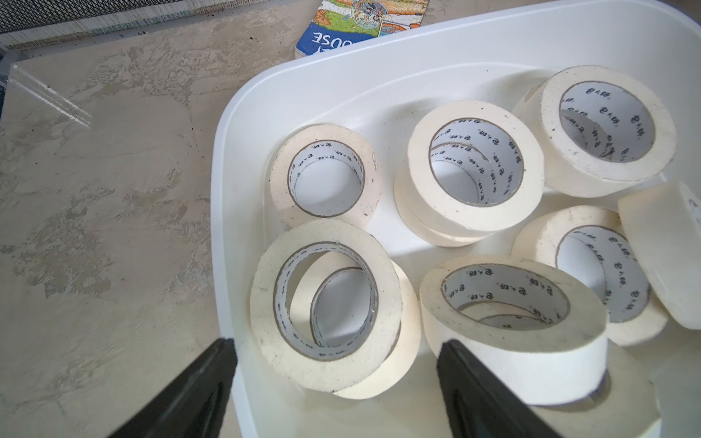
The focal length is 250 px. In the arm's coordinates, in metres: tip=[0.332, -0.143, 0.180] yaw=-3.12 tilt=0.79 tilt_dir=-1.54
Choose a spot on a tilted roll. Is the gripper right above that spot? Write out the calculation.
Tilted roll: pixel (326, 303)
Going straight down, the gripper lands at: (345, 321)
Offset right in the image ≈ -0.020 m
Offset up in the image ≈ 0.015 m
Image right, in the arm's axes = (cos(yaw), sin(yaw)) = (cos(-3.12), sin(-3.12)) = (-1.000, -0.022)
Image up, in the arm's axes = (-sin(yaw), cos(yaw)) = (0.022, -1.000)
Move = offset right × image right + offset up × image up = -0.020 × (-1.000, -0.022) + 0.015 × (0.022, -1.000) = (0.020, -0.015) m
New position = tip + move = (0.332, -0.143) + (0.020, -0.015) = (0.352, -0.158) m
Length of the move = √(0.020² + (-0.015)²) = 0.025 m
Lined up (within 0.02 m)? 0.025 ≥ 0.02, so no
